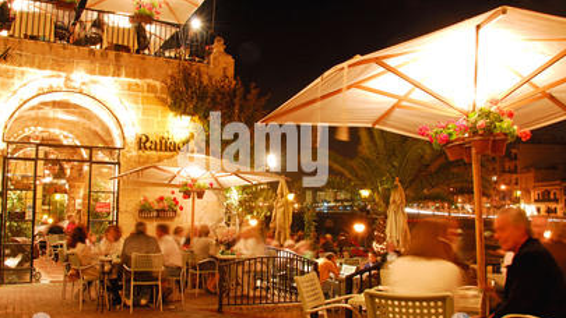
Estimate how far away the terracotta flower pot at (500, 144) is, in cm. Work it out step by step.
Opposite edges: (499, 134), (499, 157)
Real size ≈ 22.0 cm
Size in pixels = 157 - 134 = 23 px
Focal length ≈ 480 px
Depth = focal length * real size / size in pixels = 480 * 22.0 / 23 = 459.1 cm
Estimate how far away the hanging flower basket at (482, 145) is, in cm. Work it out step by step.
Opposite edges: (470, 140), (491, 140)
Real size ≈ 21.3 cm
Size in pixels = 491 - 470 = 21 px
Depth = focal length * real size / size in pixels = 480 * 21.3 / 21 = 486.9 cm
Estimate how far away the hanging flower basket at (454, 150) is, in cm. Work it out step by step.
Opposite edges: (443, 149), (465, 149)
Real size ≈ 22.9 cm
Size in pixels = 465 - 443 = 22 px
Depth = focal length * real size / size in pixels = 480 * 22.9 / 22 = 499.6 cm
